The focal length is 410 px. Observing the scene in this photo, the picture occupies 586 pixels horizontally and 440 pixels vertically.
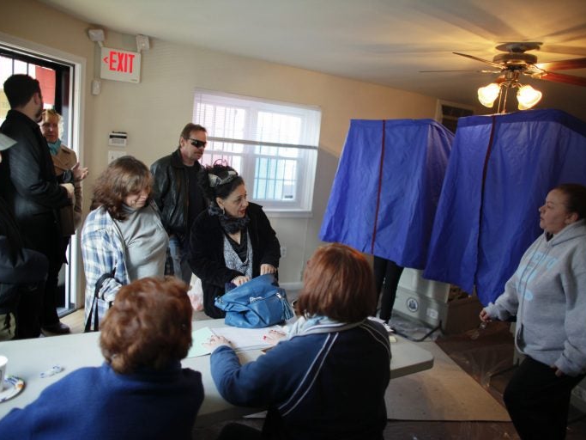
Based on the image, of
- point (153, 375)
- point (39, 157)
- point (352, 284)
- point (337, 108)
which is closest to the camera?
point (153, 375)

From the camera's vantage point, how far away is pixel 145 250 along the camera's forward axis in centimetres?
178

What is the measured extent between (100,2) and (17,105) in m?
0.87

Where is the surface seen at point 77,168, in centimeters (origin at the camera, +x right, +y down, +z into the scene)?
(-139, -33, 261)

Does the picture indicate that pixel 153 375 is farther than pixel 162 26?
No

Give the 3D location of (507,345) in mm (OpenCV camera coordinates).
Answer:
(1724, 1012, 3367)

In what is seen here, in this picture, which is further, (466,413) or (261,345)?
(466,413)

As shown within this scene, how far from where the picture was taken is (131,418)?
0.82 meters

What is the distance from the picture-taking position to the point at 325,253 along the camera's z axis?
47.0 inches

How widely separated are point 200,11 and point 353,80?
2.21 m

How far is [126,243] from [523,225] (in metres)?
2.04

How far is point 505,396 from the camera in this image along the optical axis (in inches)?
73.5

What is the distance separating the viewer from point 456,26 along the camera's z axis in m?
2.47

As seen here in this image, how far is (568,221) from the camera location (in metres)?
1.78

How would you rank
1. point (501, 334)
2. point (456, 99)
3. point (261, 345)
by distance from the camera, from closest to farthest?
1. point (261, 345)
2. point (501, 334)
3. point (456, 99)

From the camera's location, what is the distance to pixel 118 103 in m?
3.21

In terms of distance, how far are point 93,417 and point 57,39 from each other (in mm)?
2812

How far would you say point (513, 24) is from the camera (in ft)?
7.91

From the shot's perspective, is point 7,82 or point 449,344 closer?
point 7,82

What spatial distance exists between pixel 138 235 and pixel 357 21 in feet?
5.93

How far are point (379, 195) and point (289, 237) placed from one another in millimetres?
1370

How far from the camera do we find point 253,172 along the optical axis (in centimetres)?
406

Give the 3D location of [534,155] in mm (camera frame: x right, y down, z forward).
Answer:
(1295, -349, 2255)
